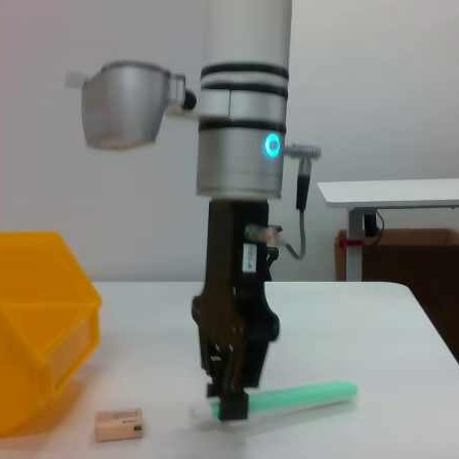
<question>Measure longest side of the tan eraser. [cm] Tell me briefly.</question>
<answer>close to 3 centimeters</answer>
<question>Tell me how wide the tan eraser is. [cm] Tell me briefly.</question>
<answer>Around 2 centimeters, I'd say.</answer>
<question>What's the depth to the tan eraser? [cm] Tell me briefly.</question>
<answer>42 centimeters or so.</answer>
